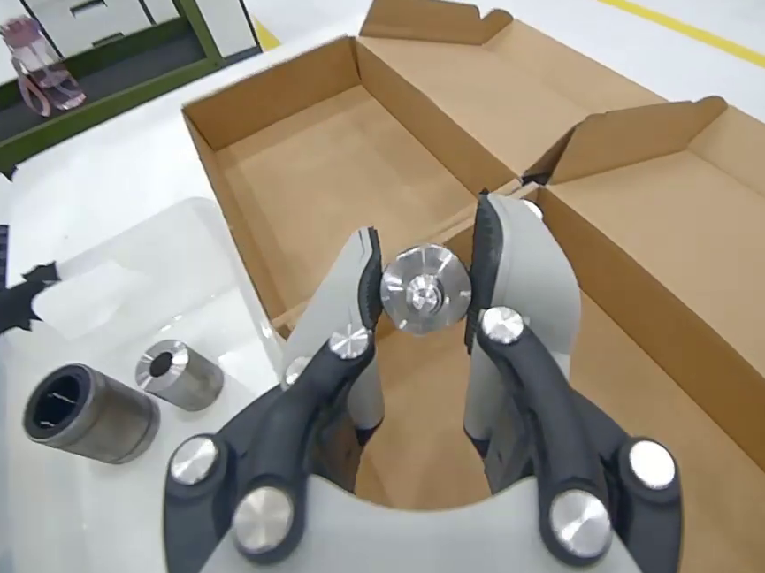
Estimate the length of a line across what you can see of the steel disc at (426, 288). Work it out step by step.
Real size ≈ 2.3 cm
Edges: (383, 300), (468, 277)
Size in the image = √((468 - 383)² + (300 - 277)²) = 88 px
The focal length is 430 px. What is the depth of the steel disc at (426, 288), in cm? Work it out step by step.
Depth = focal length × real size / size in the image = 430 × 2.3 / 88 = 11.2 cm
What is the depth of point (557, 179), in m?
0.323
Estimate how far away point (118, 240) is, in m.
0.306
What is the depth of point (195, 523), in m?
0.063
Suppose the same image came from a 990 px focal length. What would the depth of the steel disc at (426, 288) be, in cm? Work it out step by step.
Depth = focal length × real size / size in the image = 990 × 2.3 / 88 = 25.9 cm
